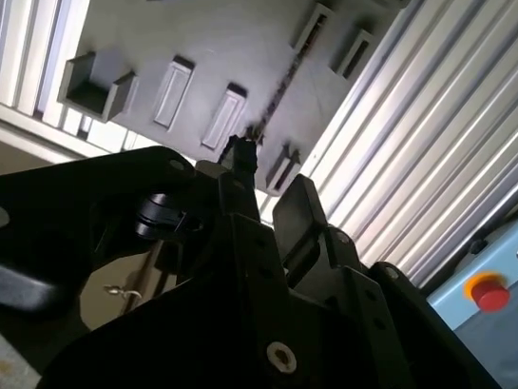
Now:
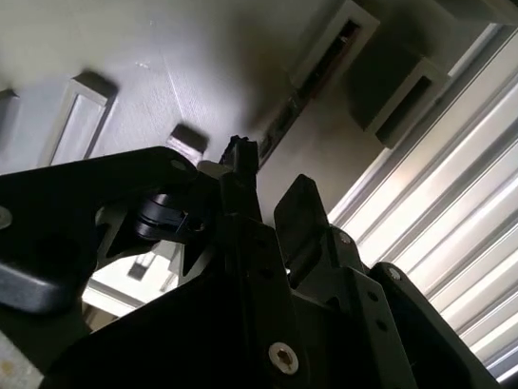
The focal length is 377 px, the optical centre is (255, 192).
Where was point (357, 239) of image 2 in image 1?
[343, 152]
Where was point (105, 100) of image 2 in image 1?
[188, 71]
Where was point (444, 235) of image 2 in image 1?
[399, 145]
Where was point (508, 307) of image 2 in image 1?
[450, 195]
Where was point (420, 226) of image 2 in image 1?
[382, 140]
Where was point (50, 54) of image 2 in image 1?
[156, 48]
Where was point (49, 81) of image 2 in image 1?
[154, 63]
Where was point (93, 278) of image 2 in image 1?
hidden
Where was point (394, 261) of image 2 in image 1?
[369, 165]
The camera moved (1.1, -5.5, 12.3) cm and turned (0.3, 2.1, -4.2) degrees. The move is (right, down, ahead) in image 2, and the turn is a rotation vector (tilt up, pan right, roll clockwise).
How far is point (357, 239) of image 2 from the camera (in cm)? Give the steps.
In image 1: (343, 152)
Lens distortion: small
Corrected for the turn = (343, 152) rotated by (-0.3, -2.1, 4.2) degrees = (331, 160)
Disparity in y = 160 - 239 = -79 px
Pixels from centre = 160 - 192 = -32 px
Depth = (focal length * move down - pixels from centre * move ahead) / disparity = (377 * (-5.5) - (-32) * 12.3) / (-79) = (-2073.5 - (-393.6)) / (-79) = -1679.9 / (-79) = 21.3 cm
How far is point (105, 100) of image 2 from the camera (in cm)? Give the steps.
In image 1: (188, 71)
Lens distortion: small
Corrected for the turn = (188, 71) rotated by (-0.3, -2.1, 4.2) degrees = (183, 67)
Disparity in x = 183 - 105 = 78 px
Pixels from centre = 183 - 255 = -72 px
Depth = (focal length * move right - pixels from centre * move ahead) / disparity = (377 * 1.1 - (-72) * 12.3) / 78 = (414.7 - (-885.6)) / 78 = 1300.3 / 78 = 16.7 cm
